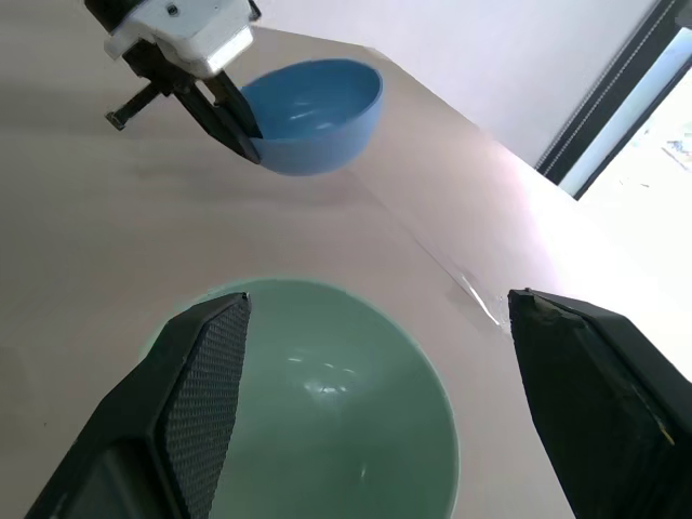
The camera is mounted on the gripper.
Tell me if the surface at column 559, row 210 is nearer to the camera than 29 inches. yes
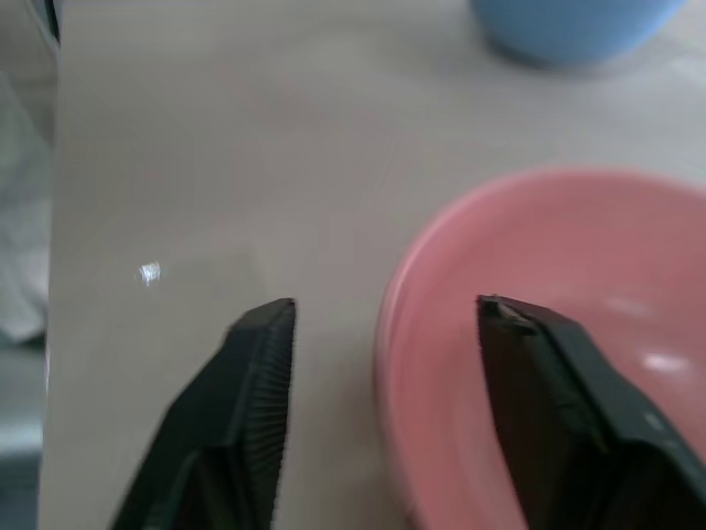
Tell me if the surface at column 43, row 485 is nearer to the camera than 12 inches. yes
